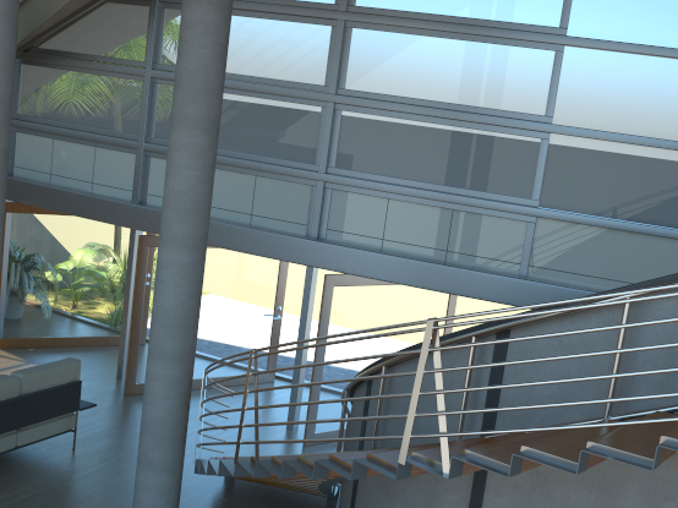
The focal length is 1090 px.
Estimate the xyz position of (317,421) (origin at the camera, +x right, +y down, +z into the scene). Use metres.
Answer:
(-0.13, 0.98, 6.32)

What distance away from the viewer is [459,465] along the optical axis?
5.58 metres

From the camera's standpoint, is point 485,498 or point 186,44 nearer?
point 485,498

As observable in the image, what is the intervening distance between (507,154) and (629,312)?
18.3ft

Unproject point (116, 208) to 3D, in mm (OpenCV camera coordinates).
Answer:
(-2711, -546, 13446)

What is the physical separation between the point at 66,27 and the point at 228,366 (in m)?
4.78

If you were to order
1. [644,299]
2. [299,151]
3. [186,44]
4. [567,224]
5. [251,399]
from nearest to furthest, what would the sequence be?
1. [644,299]
2. [186,44]
3. [567,224]
4. [299,151]
5. [251,399]

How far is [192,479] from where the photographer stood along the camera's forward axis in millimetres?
10675

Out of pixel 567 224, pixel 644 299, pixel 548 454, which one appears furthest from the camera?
pixel 567 224

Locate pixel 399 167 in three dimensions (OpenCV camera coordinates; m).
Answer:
(0.67, -0.95, 12.01)

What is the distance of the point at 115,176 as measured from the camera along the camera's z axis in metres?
13.8

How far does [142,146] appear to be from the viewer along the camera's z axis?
13484 mm

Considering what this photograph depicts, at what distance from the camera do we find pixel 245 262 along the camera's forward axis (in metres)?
14.0

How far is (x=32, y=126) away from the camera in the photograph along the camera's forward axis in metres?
14.5

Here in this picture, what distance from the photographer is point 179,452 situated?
8.84 m

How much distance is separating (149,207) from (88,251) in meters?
2.32

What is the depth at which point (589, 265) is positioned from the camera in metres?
11.3

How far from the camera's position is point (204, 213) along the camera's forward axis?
8.59m

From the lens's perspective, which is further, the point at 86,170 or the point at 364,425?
the point at 86,170

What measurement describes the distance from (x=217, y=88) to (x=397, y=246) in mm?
4141

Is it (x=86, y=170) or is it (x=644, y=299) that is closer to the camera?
(x=644, y=299)

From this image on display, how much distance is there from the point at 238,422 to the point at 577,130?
16.8 ft

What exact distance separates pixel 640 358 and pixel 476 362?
125 cm
